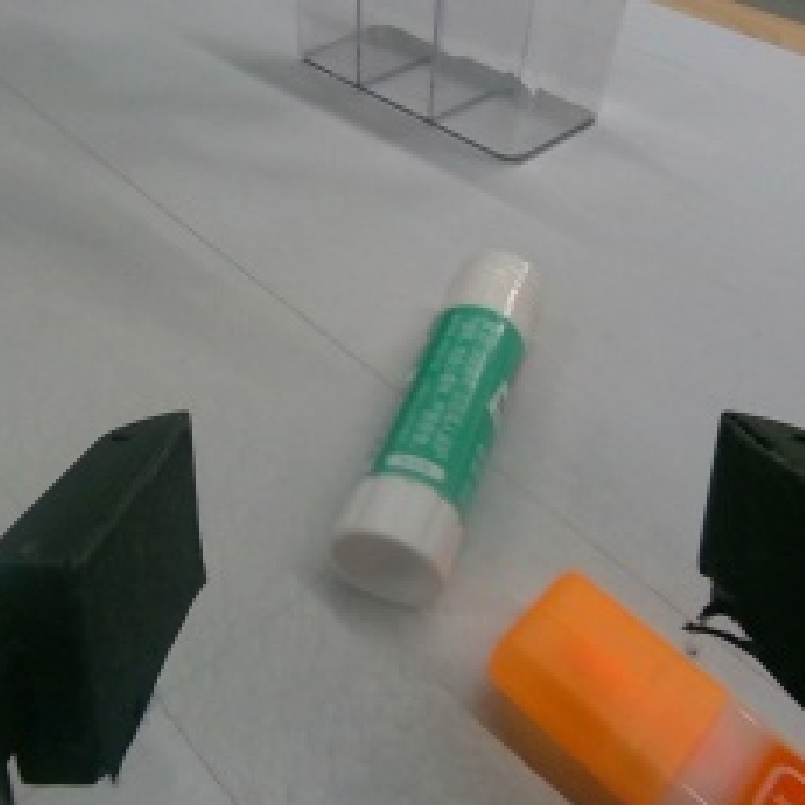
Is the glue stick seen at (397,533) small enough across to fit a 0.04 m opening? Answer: yes
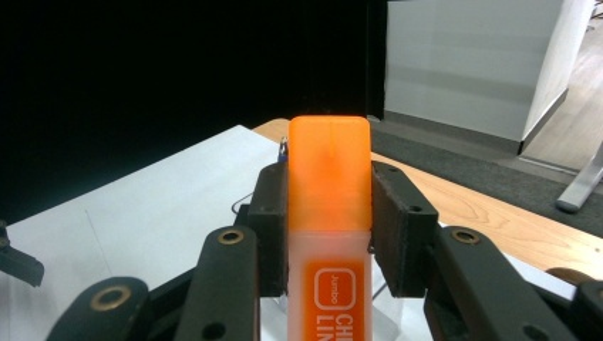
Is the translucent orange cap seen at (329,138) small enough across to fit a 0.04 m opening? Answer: yes
